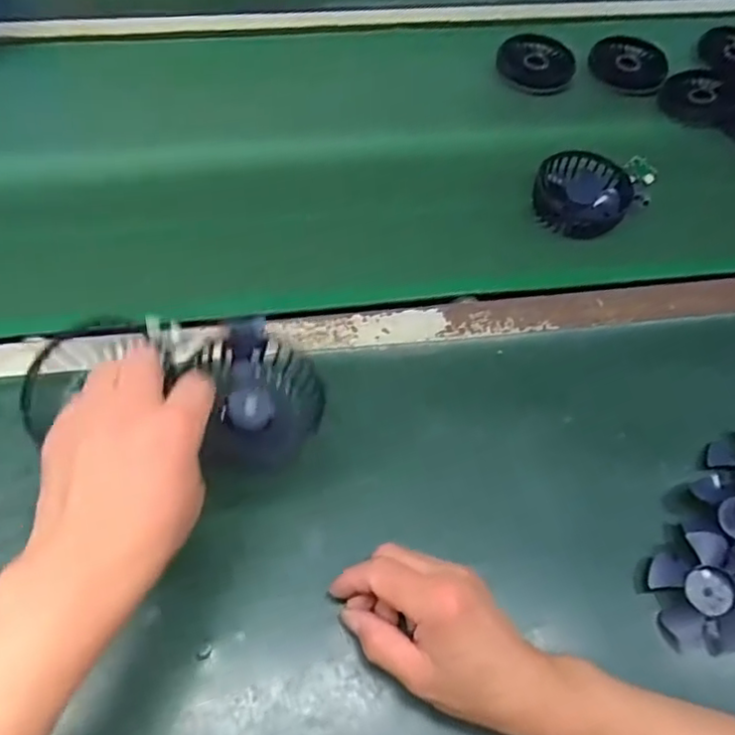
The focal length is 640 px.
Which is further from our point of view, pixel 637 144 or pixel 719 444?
pixel 637 144

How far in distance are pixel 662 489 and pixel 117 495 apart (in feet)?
1.235

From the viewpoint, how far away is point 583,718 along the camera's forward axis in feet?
1.111

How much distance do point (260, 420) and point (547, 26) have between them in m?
0.628

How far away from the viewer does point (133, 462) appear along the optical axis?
0.999ft

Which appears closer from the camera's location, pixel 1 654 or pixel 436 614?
pixel 1 654

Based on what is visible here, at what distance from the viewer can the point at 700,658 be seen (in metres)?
0.427

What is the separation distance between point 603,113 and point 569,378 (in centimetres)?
33.2

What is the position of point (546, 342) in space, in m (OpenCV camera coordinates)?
(0.144, -0.020, 0.517)

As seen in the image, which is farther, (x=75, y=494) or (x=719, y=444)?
(x=719, y=444)

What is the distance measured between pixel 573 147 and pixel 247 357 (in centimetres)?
40.0

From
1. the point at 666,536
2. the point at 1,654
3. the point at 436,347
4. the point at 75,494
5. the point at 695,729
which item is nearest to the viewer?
the point at 1,654

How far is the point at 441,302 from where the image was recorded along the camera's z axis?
549mm

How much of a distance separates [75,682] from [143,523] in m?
0.069

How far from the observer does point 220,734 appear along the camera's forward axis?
1.223 ft

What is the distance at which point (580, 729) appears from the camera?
338mm

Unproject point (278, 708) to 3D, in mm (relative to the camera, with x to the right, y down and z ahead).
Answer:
(-53, 202, 380)

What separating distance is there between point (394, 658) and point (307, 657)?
6.7 centimetres

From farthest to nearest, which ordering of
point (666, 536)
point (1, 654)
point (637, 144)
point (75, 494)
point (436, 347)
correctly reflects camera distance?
point (637, 144) → point (436, 347) → point (666, 536) → point (75, 494) → point (1, 654)

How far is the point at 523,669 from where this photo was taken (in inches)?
13.55

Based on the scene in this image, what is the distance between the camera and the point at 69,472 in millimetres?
303

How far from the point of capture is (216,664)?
394 millimetres

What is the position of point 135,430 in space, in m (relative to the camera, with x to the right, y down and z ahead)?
(-0.112, 0.031, 0.311)
